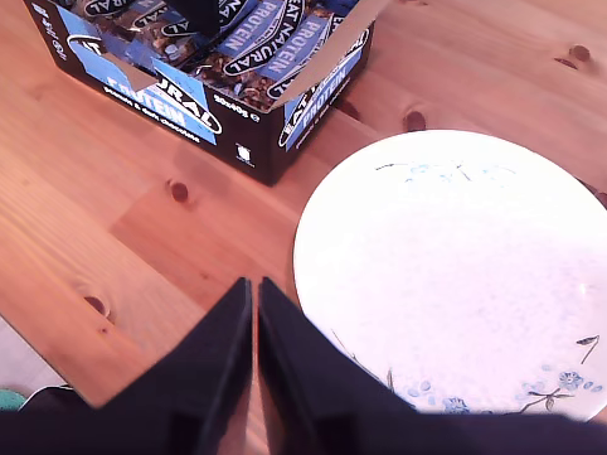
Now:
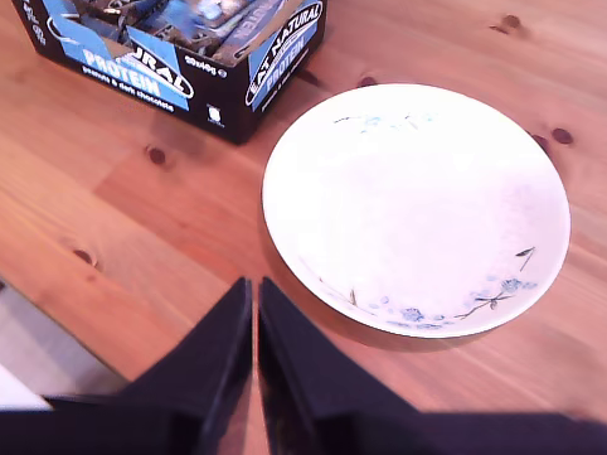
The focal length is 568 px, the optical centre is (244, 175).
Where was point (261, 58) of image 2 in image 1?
[298, 100]
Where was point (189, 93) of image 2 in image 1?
[217, 130]
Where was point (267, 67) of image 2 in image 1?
[304, 105]
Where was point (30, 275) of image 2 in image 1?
[39, 323]
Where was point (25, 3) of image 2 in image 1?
[44, 17]
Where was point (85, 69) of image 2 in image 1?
[106, 89]
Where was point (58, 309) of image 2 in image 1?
[66, 365]
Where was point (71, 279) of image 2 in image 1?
[81, 330]
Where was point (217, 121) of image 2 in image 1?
[246, 160]
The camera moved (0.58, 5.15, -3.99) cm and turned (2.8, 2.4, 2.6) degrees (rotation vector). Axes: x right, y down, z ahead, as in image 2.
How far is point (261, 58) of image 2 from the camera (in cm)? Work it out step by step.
Same point in image 1: (298, 100)
Lens distortion: small
With the camera's turn undone = (298, 100) rotated by (-2.8, -2.4, -2.6) degrees = (271, 126)
Shift in y = 126 - 58 = 68 px
Pixels from centre = 126 - 175 = -49 px
Depth = (focal length * move down - pixels from centre * move ahead) / shift = (568 * 5.15 - (-49) * (-3.99)) / 68 = (2925.2 - 195.51) / 68 = 2729.69 / 68 = 40.1 cm
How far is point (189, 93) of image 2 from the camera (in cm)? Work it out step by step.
Same point in image 1: (217, 130)
Lens distortion: small
With the camera's turn undone = (217, 130) rotated by (-2.8, -2.4, -2.6) degrees = (192, 160)
Shift in y = 160 - 93 = 67 px
Pixels from centre = 160 - 175 = -15 px
Depth = (focal length * move down - pixels from centre * move ahead) / shift = (568 * 5.15 - (-15) * (-3.99)) / 67 = (2925.2 - 59.85) / 67 = 2865.35 / 67 = 42.8 cm
